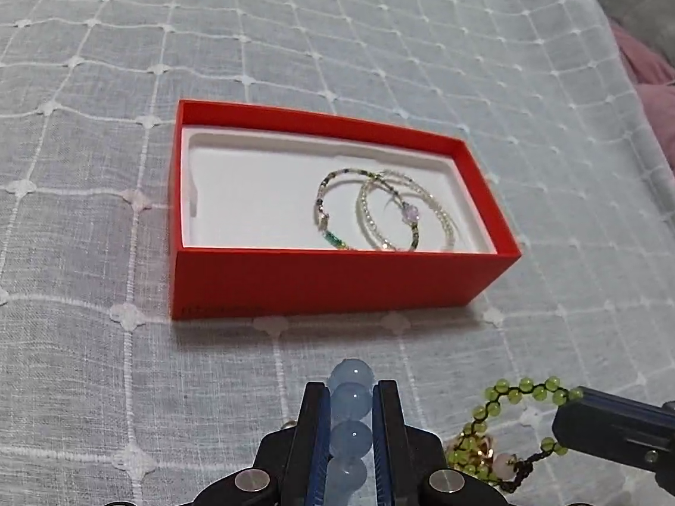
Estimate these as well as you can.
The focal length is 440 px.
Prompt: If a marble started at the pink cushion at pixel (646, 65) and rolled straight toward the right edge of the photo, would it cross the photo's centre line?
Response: no

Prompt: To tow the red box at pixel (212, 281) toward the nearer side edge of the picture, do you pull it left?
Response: yes

